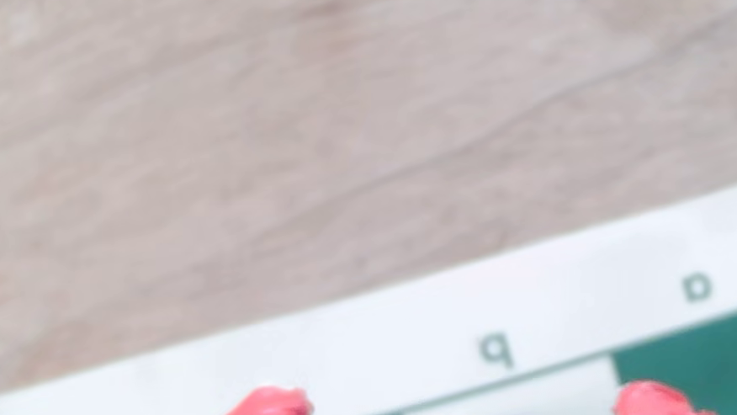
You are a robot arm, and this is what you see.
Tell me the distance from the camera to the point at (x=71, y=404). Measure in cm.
19.6 cm.
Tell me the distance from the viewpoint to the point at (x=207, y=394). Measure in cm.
19.0 cm.
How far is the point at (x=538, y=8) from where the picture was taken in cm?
20.0 cm.
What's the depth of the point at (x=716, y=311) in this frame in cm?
17.3 cm.
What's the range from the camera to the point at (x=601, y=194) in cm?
18.5 cm.
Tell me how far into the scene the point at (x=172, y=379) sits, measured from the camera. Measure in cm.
19.2 cm.
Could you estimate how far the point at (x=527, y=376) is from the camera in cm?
17.8 cm.
